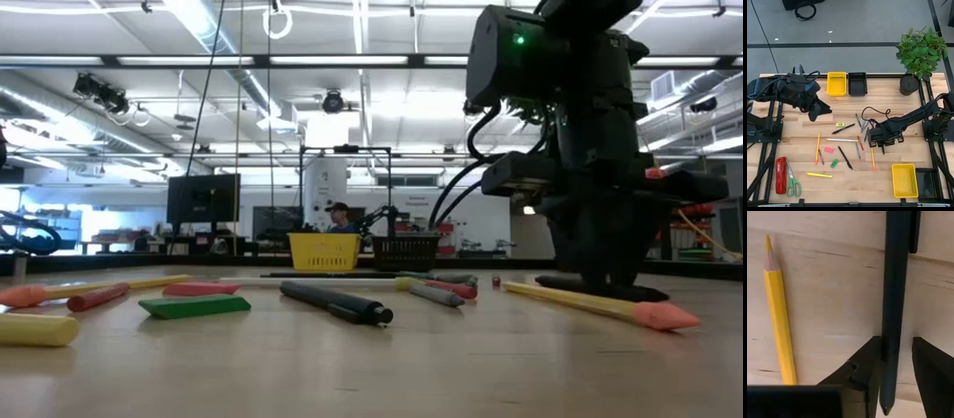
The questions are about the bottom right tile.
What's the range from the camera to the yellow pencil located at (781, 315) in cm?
Roughly 9.1 cm

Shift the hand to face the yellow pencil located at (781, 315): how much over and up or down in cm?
5.7 cm to the left / 2.2 cm up

